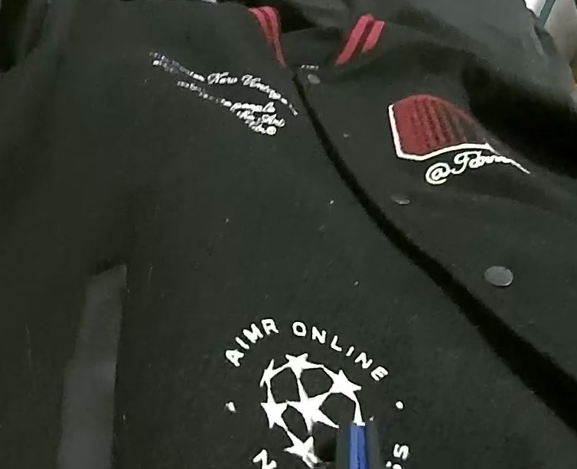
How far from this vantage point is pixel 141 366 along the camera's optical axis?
126 millimetres

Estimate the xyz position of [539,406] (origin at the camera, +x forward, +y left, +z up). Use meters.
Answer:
(0.140, -0.088, -0.058)

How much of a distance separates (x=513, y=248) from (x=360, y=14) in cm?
41.5

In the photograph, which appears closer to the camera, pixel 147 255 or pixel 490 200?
pixel 147 255

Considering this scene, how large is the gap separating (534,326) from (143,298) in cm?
15.3

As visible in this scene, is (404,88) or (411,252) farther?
(404,88)

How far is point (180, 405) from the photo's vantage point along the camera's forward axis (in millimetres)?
114

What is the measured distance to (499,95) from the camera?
0.464 metres

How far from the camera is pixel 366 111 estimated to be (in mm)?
420

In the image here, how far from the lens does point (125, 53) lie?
1.013 ft

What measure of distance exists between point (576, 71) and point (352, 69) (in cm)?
186.3

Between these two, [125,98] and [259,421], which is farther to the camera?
[125,98]

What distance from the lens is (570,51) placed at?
6.038 ft

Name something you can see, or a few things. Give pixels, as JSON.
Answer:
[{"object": "jacket", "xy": [220, 261]}]

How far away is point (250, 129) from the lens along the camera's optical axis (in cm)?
28.0

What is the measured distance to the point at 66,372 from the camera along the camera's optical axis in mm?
127

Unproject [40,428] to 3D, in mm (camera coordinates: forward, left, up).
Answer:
(111, 72, -49)

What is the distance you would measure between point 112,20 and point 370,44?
0.274 metres
